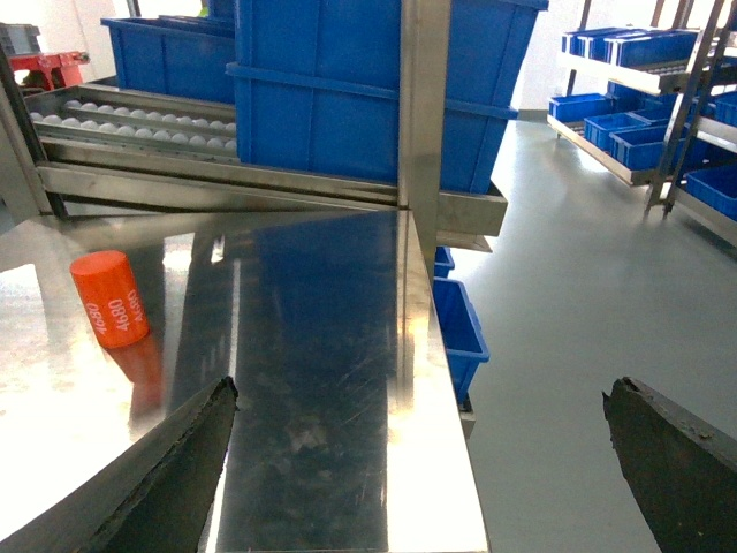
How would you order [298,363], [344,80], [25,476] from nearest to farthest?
[25,476] < [298,363] < [344,80]

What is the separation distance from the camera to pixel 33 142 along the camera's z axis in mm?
718

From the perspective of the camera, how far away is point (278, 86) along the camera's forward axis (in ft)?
2.476

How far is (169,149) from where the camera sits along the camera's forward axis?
934mm

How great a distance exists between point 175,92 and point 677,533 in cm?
135.9

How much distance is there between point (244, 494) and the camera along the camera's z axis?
30.6 cm

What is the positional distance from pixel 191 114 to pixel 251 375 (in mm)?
954

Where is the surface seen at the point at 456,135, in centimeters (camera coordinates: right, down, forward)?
(13.5, -25.5, 78.3)

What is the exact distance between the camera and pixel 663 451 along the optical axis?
8.4cm

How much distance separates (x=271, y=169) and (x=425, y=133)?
0.871 feet

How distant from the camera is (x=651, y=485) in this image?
0.085 metres

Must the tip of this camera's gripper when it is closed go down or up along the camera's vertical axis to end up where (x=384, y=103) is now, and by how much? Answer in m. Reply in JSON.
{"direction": "up", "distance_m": 0.324}

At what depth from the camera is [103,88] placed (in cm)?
113.0

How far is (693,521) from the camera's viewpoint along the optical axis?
0.077 m

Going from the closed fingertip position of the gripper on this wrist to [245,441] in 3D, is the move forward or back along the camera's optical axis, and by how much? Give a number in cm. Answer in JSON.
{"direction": "forward", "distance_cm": 24.4}

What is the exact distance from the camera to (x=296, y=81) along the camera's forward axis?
0.740 meters

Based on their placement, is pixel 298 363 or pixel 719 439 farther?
pixel 298 363

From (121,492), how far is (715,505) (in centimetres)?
9.1

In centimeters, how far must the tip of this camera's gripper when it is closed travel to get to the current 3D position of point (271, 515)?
24.1

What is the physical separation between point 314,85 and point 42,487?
64.5 centimetres

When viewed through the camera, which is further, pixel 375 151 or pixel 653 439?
pixel 375 151

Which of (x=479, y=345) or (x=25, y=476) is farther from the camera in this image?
(x=479, y=345)

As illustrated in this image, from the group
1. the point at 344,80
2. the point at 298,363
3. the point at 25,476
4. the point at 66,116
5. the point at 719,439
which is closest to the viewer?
the point at 719,439

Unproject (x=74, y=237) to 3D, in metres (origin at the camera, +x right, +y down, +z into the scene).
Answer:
(-0.447, -0.069, 0.674)

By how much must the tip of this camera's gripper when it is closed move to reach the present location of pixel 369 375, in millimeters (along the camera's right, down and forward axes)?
(-16, 58, 311)

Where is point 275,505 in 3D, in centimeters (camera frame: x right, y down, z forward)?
(-6.6, 14.4, 29.9)

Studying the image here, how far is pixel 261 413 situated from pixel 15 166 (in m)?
0.645
